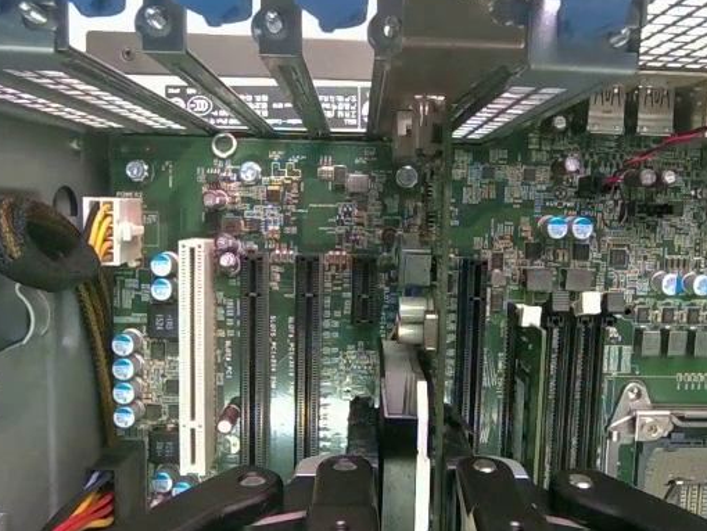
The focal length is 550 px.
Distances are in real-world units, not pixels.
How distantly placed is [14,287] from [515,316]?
0.542ft

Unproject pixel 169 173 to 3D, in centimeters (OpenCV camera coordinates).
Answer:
(-6.8, -3.4, 20.5)

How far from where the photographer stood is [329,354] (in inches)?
8.31

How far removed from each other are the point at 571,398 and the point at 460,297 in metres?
0.06

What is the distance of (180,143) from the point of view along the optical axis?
0.669ft

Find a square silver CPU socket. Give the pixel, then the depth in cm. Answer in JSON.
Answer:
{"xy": [699, 458], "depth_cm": 21.2}

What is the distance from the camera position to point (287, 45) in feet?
0.32

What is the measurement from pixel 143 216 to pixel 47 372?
0.203 ft

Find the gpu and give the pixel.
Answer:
(404,401)

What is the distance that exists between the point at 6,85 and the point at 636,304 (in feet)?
0.70

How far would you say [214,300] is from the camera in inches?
8.16

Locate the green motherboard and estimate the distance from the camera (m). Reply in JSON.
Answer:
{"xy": [340, 207], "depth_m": 0.206}

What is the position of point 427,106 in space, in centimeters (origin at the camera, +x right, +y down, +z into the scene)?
(2.0, -4.2, 14.2)

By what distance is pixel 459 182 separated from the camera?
20.5 centimetres

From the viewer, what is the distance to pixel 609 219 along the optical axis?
0.673ft

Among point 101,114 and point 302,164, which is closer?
point 101,114

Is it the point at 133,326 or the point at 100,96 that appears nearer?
the point at 100,96

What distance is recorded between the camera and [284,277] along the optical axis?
0.21 metres

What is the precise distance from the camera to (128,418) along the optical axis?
0.676 ft

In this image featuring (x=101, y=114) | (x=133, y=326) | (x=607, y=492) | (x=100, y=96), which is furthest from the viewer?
(x=133, y=326)
